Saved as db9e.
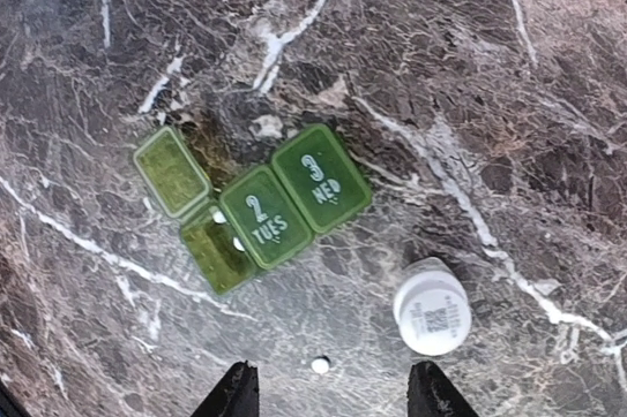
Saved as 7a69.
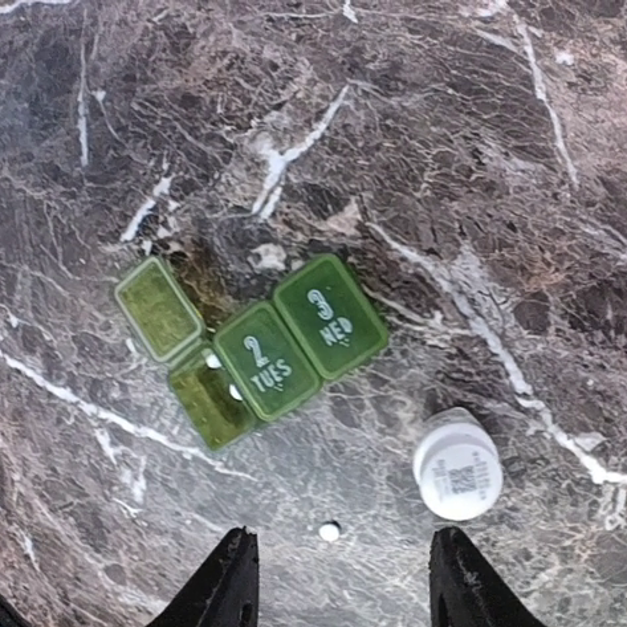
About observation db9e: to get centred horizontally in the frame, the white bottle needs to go left.
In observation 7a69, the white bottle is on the right.
